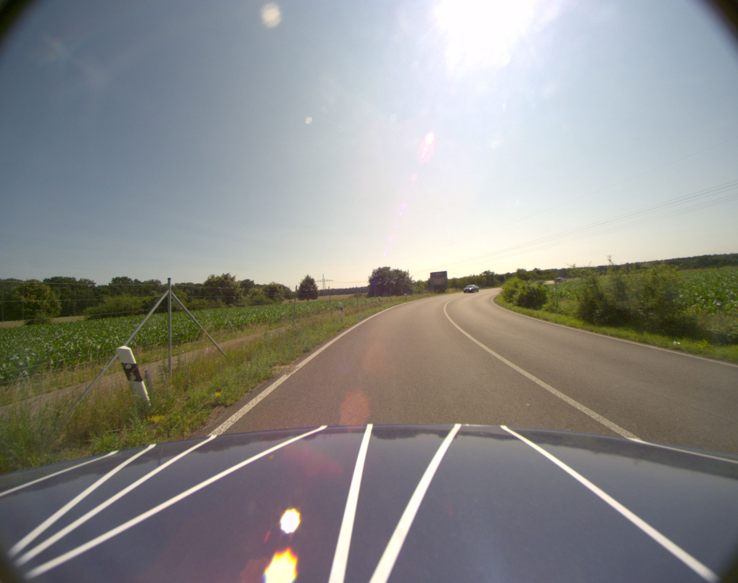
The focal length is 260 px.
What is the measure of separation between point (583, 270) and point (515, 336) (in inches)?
218

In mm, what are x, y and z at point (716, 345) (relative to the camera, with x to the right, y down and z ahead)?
(8938, 1400, 6632)

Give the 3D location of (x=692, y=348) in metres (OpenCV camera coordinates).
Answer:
(8.38, 1.47, 6.69)

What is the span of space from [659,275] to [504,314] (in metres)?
8.05

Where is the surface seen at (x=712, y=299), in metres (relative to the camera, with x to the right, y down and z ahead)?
(14.44, 0.35, 10.87)

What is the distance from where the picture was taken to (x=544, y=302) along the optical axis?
673 inches

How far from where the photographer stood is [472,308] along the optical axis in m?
20.4

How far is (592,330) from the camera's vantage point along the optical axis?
9.46m

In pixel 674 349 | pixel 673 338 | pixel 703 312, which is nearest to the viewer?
pixel 674 349

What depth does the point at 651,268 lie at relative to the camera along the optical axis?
30.6ft

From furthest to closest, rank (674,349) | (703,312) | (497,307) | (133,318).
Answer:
(133,318) > (497,307) > (703,312) > (674,349)

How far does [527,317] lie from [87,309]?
5578 centimetres

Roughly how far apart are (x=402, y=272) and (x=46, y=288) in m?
72.6

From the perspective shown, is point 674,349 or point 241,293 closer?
point 674,349

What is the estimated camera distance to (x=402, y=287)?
75.3 metres

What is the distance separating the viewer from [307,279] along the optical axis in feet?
210

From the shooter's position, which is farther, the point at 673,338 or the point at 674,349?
the point at 673,338

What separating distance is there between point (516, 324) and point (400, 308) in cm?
1043

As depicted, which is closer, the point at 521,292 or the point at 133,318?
the point at 521,292

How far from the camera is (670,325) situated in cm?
787

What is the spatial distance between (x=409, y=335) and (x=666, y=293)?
817 centimetres

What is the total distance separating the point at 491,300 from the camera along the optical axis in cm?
2844

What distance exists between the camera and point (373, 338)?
29.6ft
